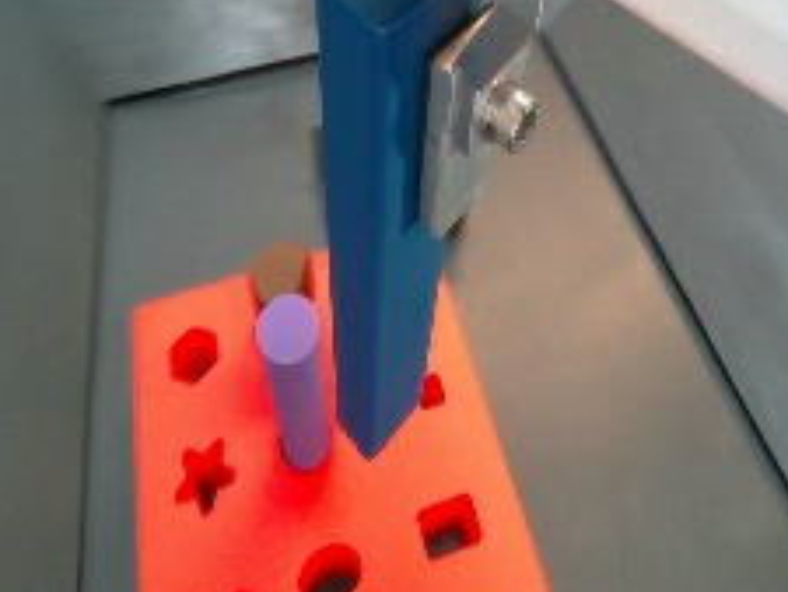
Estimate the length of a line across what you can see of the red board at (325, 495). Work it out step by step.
True span ≈ 23.6 cm
Endpoints: (137, 500), (512, 491)
Span in the image = √((512 - 137)² + (500 - 491)²) = 375 px
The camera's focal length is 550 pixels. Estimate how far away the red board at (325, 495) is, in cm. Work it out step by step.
Depth = focal length · true span / span in the image = 550 · 23.6 / 375 = 34.6 cm
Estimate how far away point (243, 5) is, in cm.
59.8
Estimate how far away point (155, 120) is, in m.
0.579
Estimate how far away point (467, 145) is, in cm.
12.0
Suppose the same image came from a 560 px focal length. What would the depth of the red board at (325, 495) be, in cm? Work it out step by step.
Depth = focal length · true span / span in the image = 560 · 23.6 / 375 = 35.2 cm
